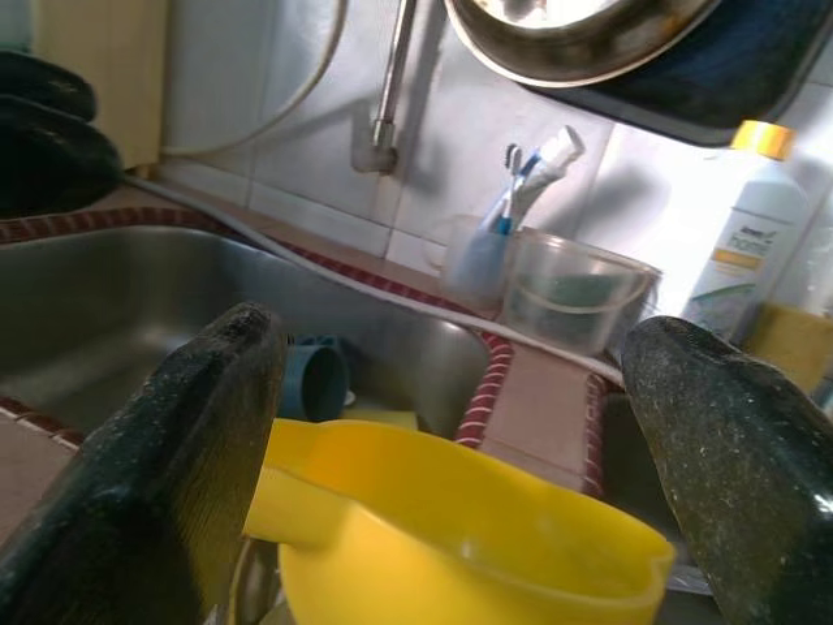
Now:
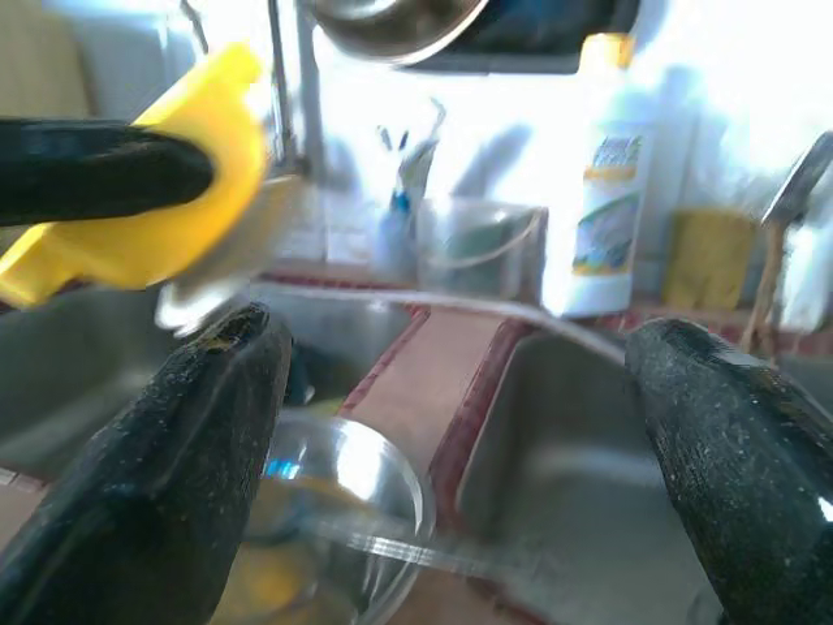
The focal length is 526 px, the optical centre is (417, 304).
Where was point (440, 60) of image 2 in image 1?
[578, 94]
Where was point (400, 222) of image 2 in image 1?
[494, 245]
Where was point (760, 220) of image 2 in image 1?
out of view
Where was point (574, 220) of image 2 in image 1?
[688, 294]
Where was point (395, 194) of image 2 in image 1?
[499, 216]
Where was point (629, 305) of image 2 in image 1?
hidden
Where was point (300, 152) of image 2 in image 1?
[393, 143]
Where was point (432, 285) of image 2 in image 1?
[517, 320]
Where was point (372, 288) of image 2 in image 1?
[444, 304]
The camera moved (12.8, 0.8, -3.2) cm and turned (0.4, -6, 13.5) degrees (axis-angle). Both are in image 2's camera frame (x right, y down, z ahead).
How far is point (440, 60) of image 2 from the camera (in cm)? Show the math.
In image 1: (578, 94)
Lens distortion: small
Without the rotation = (578, 94) rotated by (-0.4, 6, -13.5) degrees = (584, 52)
Disparity in x = 584 - 440 = 144 px
Pixels from centre = 584 - 417 = 167 px
Depth = (focal length * move right - pixels from centre * move ahead) / disparity = (526 * 12.8 - 167 * (-3.2)) / 144 = (6732.8 - (-534.4)) / 144 = 7267.2 / 144 = 50.5 cm
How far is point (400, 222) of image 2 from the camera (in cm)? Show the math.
In image 1: (494, 245)
Lens distortion: small
Without the rotation = (494, 245) rotated by (-0.4, 6, -13.5) degrees = (535, 224)
Disparity in x = 535 - 400 = 135 px
Pixels from centre = 535 - 417 = 118 px
Depth = (focal length * move right - pixels from centre * move ahead) / disparity = (526 * 12.8 - 118 * (-3.2)) / 135 = (6732.8 - (-377.6)) / 135 = 7110.4 / 135 = 52.7 cm
